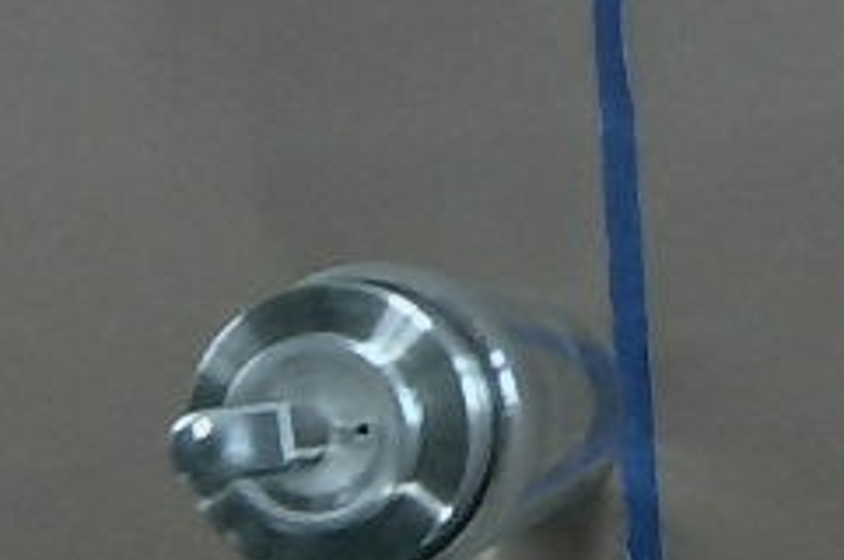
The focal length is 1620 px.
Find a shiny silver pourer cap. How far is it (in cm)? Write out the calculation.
Location: (337, 435)
Edge pixels: (201, 371), (482, 489)
Size in pixels = sqrt((482 - 201)**2 + (489 - 371)**2) = 305 px
Real size ~ 5.4 cm
Depth = focal length * real size / size in pixels = 1620 * 5.4 / 305 = 28.7 cm
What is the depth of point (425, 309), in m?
0.280
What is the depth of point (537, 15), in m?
0.449
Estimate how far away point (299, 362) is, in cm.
27.0
